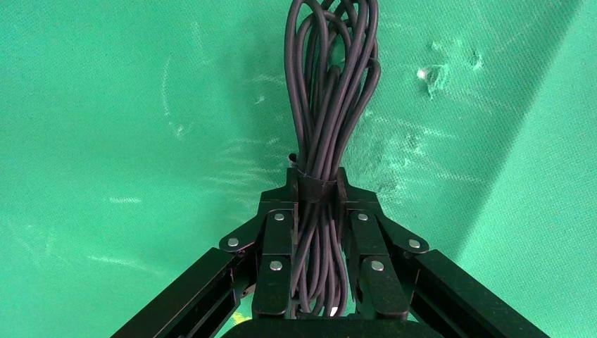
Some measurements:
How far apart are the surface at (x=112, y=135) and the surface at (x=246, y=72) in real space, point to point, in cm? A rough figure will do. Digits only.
9

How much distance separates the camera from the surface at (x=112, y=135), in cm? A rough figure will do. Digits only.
18

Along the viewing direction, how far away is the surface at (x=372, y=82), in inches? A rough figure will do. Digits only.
5

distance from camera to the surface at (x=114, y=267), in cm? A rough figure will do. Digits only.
23

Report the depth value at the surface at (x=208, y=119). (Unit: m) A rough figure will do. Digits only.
0.17

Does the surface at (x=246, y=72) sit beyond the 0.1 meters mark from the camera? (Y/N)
Y

